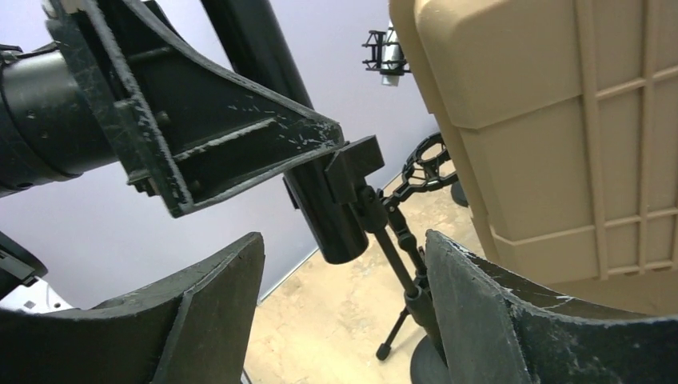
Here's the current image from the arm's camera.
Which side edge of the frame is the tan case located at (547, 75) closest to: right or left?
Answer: right
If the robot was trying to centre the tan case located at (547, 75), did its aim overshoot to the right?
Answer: no
